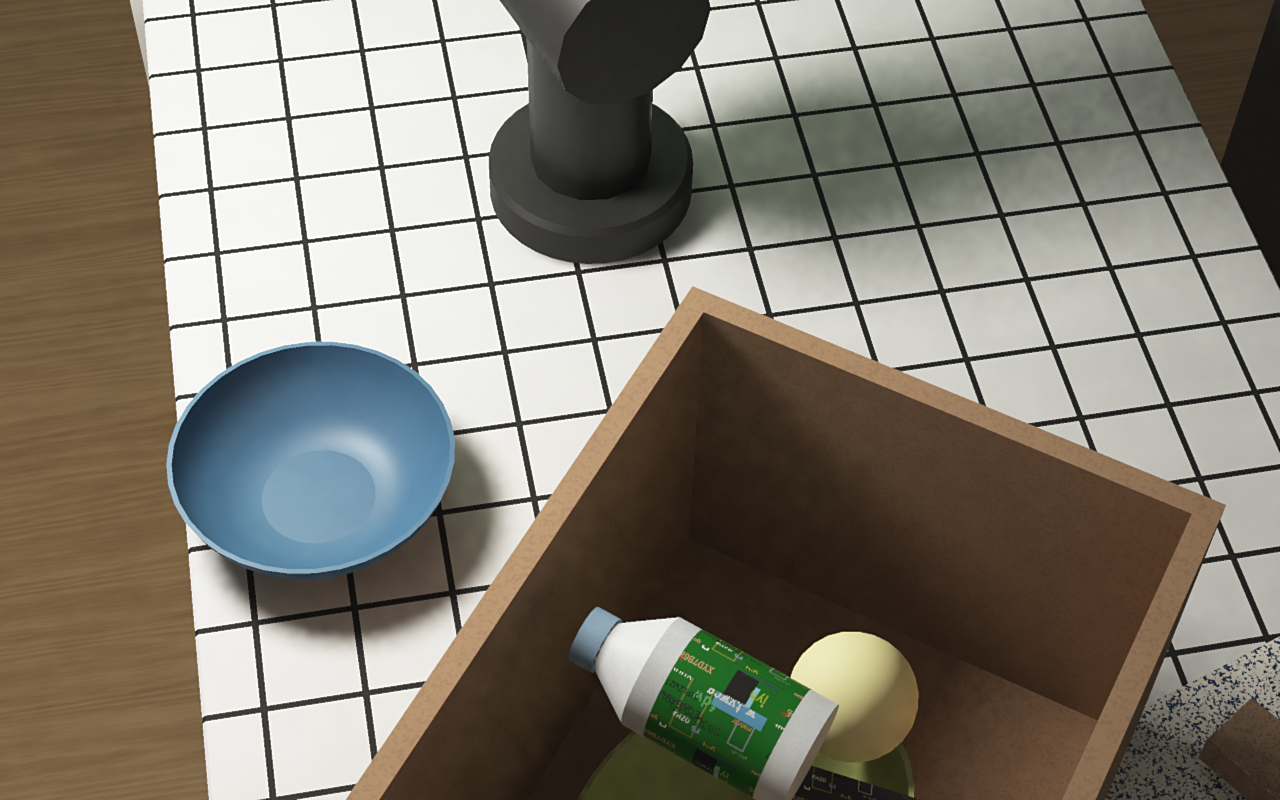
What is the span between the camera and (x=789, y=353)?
116.5cm

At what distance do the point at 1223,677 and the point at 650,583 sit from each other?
34.2 cm

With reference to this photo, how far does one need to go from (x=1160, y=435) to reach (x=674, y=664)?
19.10 inches

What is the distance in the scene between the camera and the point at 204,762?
2.209m

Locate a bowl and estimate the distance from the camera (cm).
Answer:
(311, 459), 138.1 cm

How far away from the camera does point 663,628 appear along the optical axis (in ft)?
3.506

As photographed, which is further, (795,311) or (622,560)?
(795,311)

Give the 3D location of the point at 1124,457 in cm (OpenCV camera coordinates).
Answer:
(30.7, 3.6, 139.8)

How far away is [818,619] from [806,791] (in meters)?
0.234

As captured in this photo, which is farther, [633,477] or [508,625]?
[633,477]

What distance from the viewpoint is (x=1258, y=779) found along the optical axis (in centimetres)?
123.2

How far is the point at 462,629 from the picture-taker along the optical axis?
105.3 cm

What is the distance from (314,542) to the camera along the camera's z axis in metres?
1.343

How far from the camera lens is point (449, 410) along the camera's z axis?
1411mm

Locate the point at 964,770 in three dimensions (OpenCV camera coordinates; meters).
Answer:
(0.185, 0.211, 1.255)

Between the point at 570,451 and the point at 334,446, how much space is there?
0.486ft

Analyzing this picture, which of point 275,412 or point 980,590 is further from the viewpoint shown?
point 275,412

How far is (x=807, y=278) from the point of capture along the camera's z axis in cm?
148.3
